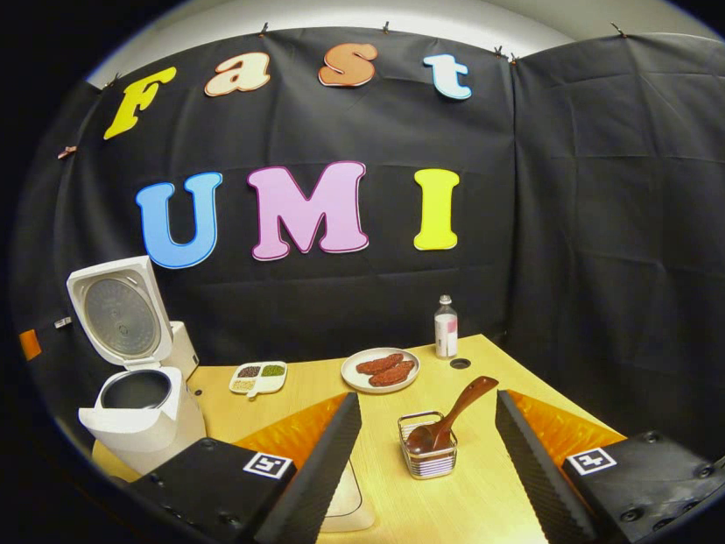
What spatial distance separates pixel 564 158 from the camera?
0.692m

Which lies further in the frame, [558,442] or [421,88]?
[421,88]

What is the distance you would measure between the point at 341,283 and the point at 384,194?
0.331 metres

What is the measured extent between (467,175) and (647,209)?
62.4 centimetres

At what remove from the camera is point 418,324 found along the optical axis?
915 millimetres

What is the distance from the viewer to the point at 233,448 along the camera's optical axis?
0.075m

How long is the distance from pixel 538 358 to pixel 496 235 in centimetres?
55.7

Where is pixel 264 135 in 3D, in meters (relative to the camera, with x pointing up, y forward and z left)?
(0.460, 0.723, 0.323)

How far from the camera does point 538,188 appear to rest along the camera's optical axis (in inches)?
31.97

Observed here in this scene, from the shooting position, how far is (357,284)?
856 mm

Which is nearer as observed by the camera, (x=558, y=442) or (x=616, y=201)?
(x=558, y=442)

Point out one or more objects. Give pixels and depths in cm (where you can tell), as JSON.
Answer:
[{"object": "cooker", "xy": [140, 419]}, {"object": "wire chopstick holder", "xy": [428, 456]}, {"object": "wooden spoon", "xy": [453, 410], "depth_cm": 31.5}, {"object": "flat white dish", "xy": [349, 498]}, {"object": "small bottle", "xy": [446, 327], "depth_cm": 66.5}, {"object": "wooden table", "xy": [425, 527]}]

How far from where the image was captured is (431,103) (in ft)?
2.664

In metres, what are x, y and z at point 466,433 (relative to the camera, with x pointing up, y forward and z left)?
(-0.327, 0.394, -0.165)

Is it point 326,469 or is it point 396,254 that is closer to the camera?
point 326,469

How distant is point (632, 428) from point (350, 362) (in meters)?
0.949

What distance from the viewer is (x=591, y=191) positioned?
24.26 inches

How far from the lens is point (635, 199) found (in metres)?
0.477
